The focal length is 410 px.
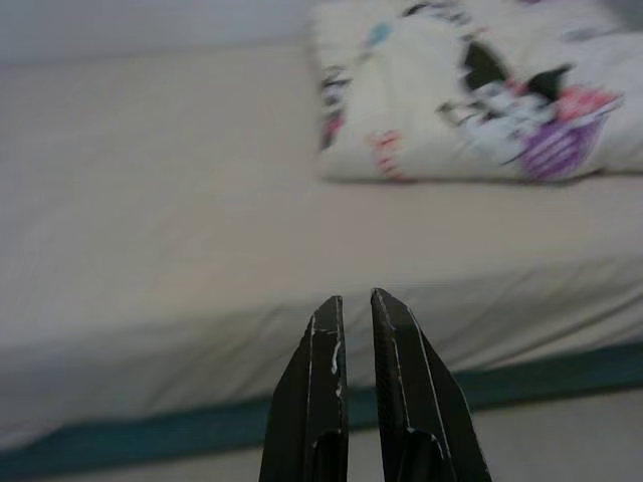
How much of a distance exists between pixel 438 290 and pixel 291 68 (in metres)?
0.615

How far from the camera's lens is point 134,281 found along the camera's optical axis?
0.496 meters

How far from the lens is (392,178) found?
0.576 m

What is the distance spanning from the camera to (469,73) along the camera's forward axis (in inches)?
23.72

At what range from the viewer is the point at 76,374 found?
468 millimetres

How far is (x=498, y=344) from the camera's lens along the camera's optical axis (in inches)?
21.33

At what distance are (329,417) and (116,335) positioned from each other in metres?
0.458

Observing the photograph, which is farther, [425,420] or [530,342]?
[530,342]

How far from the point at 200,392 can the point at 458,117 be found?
48.4 cm

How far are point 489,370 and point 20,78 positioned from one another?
110.6 centimetres

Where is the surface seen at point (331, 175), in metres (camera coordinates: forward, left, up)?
(0.595, -0.007, 0.094)

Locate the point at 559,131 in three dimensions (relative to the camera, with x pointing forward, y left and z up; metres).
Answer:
(0.538, -0.302, 0.143)

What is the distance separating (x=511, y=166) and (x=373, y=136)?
187 mm

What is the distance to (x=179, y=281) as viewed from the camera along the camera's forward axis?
492 millimetres

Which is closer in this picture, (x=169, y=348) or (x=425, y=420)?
(x=425, y=420)

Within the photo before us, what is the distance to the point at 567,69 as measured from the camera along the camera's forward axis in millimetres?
603

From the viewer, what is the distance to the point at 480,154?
543mm

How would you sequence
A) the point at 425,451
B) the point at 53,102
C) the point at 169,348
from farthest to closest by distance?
the point at 53,102, the point at 169,348, the point at 425,451

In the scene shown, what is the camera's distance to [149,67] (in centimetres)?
91.2

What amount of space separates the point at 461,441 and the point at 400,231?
0.464 meters

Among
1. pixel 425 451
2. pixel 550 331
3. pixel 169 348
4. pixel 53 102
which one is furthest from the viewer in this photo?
pixel 53 102

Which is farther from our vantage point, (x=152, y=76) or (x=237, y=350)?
(x=152, y=76)

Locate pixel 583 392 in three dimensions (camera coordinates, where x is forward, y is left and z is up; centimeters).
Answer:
(84.6, -52.3, -30.9)
